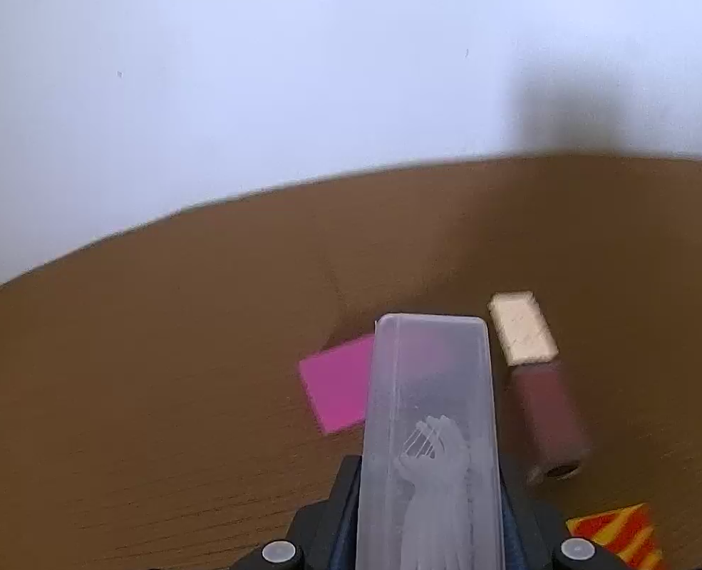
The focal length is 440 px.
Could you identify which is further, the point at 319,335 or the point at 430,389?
the point at 319,335

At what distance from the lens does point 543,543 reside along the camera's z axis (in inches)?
2.68

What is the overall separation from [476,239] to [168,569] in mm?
285

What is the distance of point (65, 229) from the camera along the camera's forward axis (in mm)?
330

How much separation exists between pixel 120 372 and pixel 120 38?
0.241m

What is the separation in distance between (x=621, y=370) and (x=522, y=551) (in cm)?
19.5

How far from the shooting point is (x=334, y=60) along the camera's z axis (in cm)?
33.8

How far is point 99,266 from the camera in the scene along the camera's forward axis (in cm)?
33.6

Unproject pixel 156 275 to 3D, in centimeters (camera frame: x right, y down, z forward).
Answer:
(-15.1, -1.2, 31.6)

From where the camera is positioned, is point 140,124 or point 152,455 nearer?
point 152,455

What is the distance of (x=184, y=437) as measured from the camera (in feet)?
0.713

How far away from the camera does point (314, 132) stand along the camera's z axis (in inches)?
14.79

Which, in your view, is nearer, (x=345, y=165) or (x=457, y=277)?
(x=457, y=277)

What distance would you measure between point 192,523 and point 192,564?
2.1 cm

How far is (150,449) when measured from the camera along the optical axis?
0.214 metres

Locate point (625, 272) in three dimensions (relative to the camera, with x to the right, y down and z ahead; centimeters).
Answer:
(19.6, -1.5, 27.4)

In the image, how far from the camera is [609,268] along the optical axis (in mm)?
278

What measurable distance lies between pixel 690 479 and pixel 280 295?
27.0cm

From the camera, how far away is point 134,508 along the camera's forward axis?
0.621 feet

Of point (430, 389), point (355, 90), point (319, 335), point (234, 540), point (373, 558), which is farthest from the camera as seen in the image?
point (355, 90)

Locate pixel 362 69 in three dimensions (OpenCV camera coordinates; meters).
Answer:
(0.003, -0.188, 0.350)

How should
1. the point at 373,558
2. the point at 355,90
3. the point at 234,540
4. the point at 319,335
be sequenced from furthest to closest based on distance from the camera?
the point at 355,90
the point at 319,335
the point at 234,540
the point at 373,558

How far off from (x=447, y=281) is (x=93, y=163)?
0.297 meters
